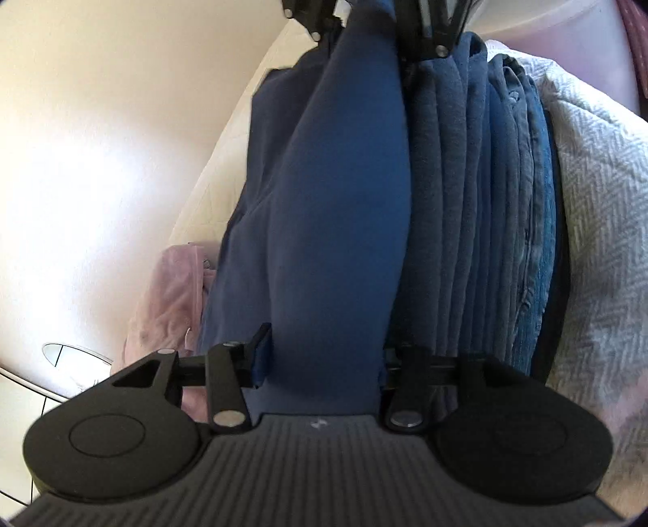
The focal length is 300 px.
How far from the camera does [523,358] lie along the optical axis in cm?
17.6

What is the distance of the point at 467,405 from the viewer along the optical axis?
0.203 ft

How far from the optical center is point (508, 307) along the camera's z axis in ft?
0.515

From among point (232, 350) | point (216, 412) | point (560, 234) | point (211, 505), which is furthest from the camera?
point (560, 234)

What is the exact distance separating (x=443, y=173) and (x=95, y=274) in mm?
1159

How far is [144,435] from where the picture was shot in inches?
1.97

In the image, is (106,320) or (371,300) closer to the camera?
(371,300)

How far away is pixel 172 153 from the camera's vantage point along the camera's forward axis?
2.293 feet

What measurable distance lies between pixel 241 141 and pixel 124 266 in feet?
2.208

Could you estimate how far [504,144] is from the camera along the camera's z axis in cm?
16.9

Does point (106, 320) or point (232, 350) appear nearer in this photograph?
point (232, 350)

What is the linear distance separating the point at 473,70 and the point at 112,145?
854 millimetres

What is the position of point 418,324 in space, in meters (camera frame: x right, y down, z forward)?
(0.043, 0.027, 0.127)

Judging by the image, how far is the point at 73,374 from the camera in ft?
3.973

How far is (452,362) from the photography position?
88mm

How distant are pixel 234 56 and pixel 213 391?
0.751 meters

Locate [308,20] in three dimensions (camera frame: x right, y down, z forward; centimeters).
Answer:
(-0.8, -15.0, 14.4)
